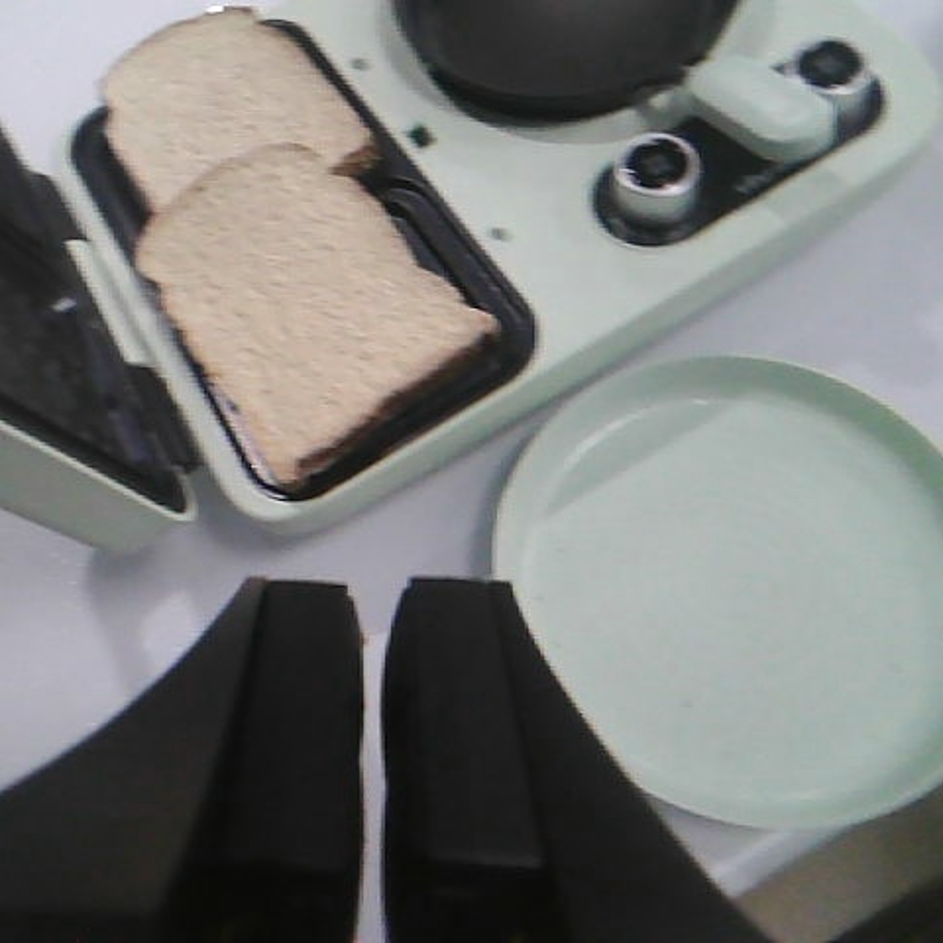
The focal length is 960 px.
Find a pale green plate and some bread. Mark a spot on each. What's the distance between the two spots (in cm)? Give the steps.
Pale green plate: at (749, 560), depth ~ 38.5 cm
Bread: at (221, 87), depth ~ 47.3 cm
Offset across the image ~ 31.4 cm
Depth offset = 47.3 - 38.5 = 8.8 cm
Distance = sqrt(offset across the image**2 + depth offset**2) = sqrt(31.4**2 + 8.8**2) = 32.6 cm
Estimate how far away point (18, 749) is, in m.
0.420
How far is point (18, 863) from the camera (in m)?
0.063
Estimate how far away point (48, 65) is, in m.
0.606
